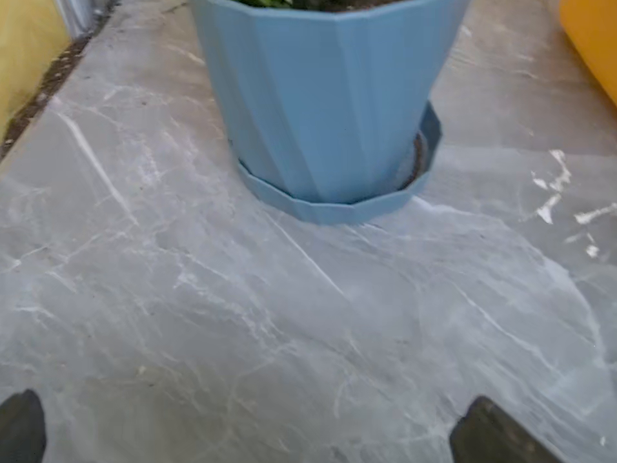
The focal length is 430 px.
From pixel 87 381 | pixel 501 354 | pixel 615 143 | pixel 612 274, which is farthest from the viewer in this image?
pixel 615 143

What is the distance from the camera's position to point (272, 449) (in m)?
0.19

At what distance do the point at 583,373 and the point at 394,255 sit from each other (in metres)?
0.09

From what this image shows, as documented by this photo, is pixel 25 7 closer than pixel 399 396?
No

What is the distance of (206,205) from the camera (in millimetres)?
260

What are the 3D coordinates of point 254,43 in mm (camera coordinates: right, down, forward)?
(-22, -69, 162)

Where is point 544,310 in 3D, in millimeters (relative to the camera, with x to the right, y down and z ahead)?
(109, 33, 233)

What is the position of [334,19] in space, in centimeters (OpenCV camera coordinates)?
(0.9, -7.1, 14.9)

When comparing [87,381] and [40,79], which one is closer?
[87,381]

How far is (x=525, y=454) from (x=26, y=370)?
20.6cm

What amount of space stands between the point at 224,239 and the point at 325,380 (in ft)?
0.29

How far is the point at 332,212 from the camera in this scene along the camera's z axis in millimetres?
243

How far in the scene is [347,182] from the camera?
23.1cm

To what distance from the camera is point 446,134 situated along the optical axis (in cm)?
30.5

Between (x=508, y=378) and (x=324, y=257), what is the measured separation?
9.4 cm

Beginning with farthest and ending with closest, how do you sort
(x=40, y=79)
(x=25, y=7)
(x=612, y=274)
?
(x=40, y=79) → (x=25, y=7) → (x=612, y=274)

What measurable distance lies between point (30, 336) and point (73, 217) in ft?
0.23

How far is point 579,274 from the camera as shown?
0.24 metres

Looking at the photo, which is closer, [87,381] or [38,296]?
[87,381]

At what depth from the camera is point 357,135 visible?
202 mm

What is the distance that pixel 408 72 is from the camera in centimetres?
18.3

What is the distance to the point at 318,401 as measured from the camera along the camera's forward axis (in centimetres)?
20.0

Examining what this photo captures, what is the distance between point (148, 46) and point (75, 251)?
0.21 m
